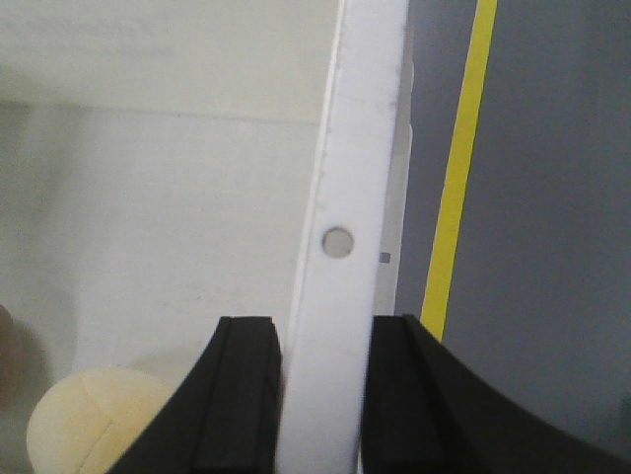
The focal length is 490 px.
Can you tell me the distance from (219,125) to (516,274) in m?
0.98

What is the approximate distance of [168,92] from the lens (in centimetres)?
34.9

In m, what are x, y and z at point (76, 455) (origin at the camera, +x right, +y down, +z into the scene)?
(-0.121, 0.120, 0.250)

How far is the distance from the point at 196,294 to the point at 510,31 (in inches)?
53.32

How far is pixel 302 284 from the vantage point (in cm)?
8.8

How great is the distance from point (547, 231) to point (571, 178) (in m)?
0.19

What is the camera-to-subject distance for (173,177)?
368 mm

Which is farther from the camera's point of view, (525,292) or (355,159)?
(525,292)

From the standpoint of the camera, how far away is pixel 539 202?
112.3 cm

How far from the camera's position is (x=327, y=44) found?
27.1 centimetres

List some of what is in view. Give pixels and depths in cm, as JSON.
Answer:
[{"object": "pale yellow plush ball", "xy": [99, 420], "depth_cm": 25.6}]

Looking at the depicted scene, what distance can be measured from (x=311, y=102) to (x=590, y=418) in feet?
3.59

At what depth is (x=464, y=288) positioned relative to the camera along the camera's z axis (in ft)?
3.89

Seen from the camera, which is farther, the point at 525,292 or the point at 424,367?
the point at 525,292

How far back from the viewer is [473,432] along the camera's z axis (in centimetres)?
7.0

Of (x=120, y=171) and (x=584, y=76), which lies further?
(x=584, y=76)

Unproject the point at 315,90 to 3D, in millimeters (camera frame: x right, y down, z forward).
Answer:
(0, -86, 320)

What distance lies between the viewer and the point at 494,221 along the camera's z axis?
1.22 m
